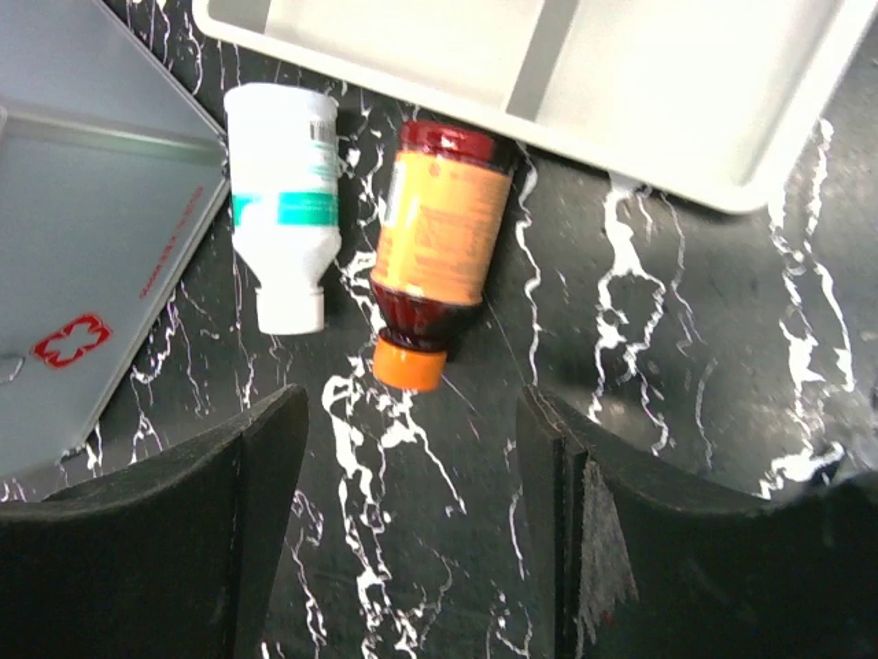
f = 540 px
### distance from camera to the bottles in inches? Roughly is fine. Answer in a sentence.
I'd estimate 7 in.

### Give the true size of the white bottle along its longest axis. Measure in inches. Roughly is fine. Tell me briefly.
Approximately 4 in.

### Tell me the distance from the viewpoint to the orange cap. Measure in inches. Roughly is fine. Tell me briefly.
Looks like 8 in.

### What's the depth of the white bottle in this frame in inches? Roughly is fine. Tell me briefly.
Maybe 8 in.

